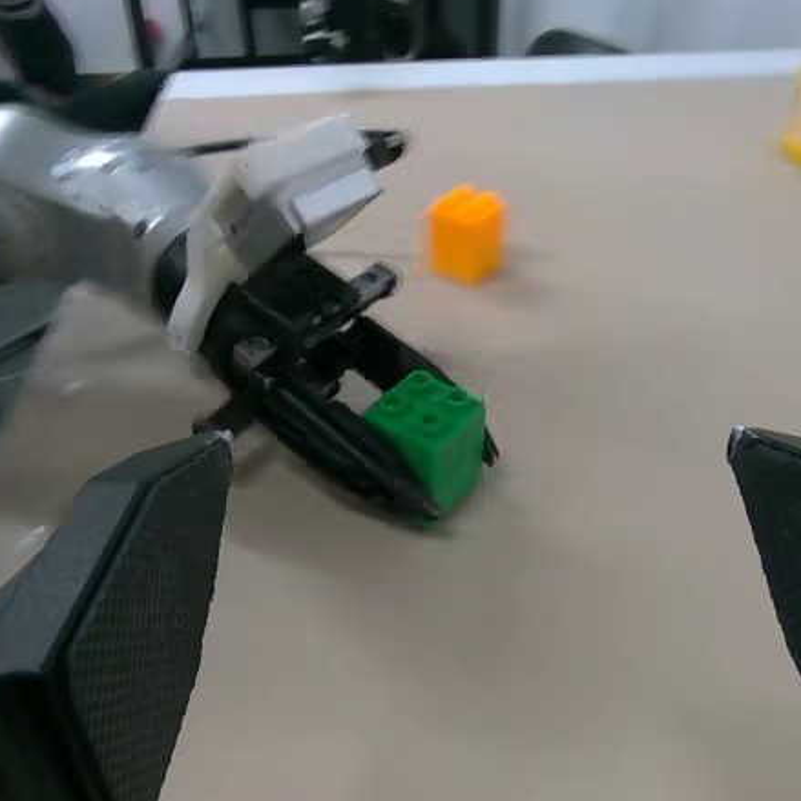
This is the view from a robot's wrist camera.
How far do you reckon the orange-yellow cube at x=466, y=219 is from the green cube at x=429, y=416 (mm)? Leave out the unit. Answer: 155
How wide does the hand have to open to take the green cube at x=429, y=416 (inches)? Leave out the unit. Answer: 1.6
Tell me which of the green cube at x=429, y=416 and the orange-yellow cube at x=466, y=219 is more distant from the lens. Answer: orange-yellow cube
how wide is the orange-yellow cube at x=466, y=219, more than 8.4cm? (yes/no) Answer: no
